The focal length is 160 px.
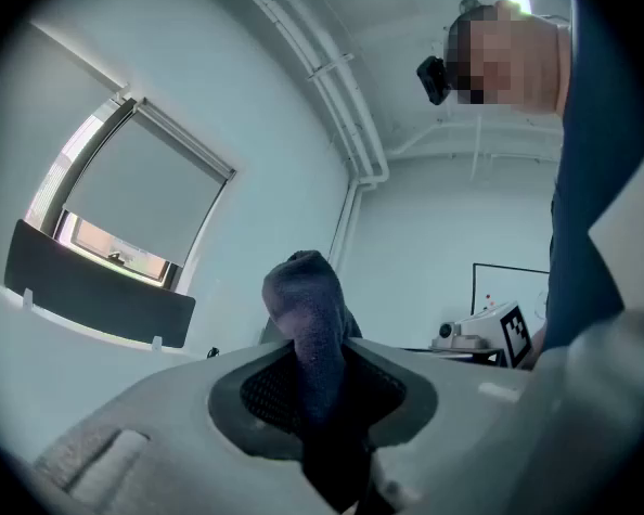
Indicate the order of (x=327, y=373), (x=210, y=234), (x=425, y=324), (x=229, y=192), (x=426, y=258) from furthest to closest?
1. (x=426, y=258)
2. (x=425, y=324)
3. (x=229, y=192)
4. (x=210, y=234)
5. (x=327, y=373)

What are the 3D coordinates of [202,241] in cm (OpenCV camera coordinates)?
(-61.1, -8.4, 73.0)

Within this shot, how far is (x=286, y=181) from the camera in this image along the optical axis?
1.091 metres

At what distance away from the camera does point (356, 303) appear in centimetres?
150.8

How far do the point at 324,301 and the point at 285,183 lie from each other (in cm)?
116.1

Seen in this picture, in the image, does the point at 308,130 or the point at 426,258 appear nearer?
the point at 308,130

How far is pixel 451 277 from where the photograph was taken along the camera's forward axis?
124.0 cm

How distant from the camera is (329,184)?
1525 millimetres

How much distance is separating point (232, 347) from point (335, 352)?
1020mm

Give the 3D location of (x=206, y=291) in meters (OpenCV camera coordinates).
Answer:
(-0.571, 0.165, 0.708)

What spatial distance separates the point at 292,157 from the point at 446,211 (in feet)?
5.318

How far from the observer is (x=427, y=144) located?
164.5 centimetres

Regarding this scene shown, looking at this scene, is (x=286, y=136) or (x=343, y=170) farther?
(x=343, y=170)

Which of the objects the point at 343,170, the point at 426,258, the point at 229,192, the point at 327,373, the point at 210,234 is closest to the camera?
the point at 327,373

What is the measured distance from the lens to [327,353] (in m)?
0.089

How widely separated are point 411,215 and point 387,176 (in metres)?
0.536

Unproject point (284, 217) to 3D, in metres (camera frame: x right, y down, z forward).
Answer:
(-0.260, -0.279, 1.104)

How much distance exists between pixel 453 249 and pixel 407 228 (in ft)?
1.698

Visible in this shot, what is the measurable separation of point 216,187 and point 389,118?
7.080ft

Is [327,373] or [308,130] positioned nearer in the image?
[327,373]

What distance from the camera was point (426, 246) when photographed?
1.437m

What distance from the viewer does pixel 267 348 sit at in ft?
0.289

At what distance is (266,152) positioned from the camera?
92.4 centimetres
